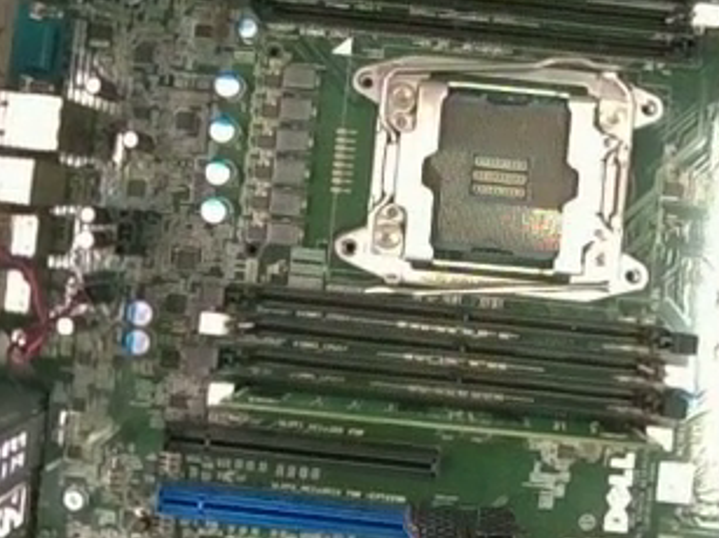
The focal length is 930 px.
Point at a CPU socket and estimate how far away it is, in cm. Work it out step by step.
Location: (502, 162)
Opposite edges: (372, 165), (627, 185)
Apparent size = √((627 - 372)² + (185 - 165)²) = 256 px
True size ≈ 8.5 cm
Depth = focal length · true size / apparent size = 930 · 8.5 / 256 = 30.9 cm
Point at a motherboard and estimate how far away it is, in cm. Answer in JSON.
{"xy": [403, 197], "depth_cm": 30.6}
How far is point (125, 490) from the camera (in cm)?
31.0
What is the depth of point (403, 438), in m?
0.31
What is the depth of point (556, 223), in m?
0.31
